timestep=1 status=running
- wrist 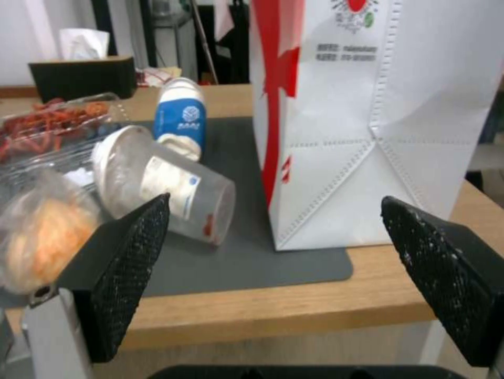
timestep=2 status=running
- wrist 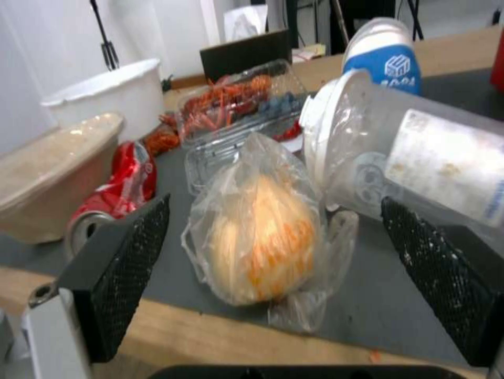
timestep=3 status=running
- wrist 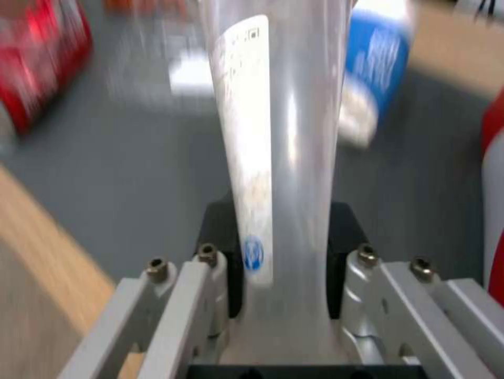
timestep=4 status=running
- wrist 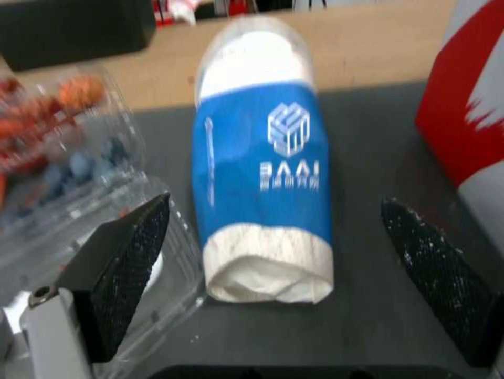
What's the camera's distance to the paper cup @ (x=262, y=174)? 6.1 in
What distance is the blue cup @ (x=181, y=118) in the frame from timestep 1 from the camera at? 17.4 in
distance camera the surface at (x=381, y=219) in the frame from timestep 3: 7.6 in
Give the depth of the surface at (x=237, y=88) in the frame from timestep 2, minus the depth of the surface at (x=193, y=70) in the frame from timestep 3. 7.7 in
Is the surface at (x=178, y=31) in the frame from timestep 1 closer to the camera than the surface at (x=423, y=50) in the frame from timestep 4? no
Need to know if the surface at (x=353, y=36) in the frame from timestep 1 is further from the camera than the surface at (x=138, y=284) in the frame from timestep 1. yes
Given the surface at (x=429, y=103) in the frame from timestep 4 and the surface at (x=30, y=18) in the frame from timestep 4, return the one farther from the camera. the surface at (x=30, y=18) in the frame from timestep 4
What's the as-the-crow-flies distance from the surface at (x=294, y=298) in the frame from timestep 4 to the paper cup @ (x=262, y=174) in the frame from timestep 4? 2.3 in
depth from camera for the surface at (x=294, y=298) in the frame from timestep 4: 6.0 in
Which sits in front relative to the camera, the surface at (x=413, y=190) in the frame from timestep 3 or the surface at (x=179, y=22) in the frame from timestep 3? the surface at (x=413, y=190) in the frame from timestep 3
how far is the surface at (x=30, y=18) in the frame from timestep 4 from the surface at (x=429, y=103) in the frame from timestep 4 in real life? 20.7 in
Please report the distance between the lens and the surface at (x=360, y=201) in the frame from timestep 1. 10.4 in
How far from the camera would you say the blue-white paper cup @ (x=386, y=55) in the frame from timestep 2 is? 12.7 in
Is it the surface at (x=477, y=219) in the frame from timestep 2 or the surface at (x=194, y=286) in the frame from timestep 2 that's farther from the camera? the surface at (x=194, y=286) in the frame from timestep 2
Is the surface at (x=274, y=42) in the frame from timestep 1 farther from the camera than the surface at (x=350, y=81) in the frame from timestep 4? no
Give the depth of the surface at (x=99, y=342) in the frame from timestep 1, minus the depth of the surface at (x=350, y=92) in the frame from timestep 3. -6.1 in
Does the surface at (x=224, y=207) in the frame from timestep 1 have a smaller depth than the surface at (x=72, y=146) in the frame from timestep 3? no
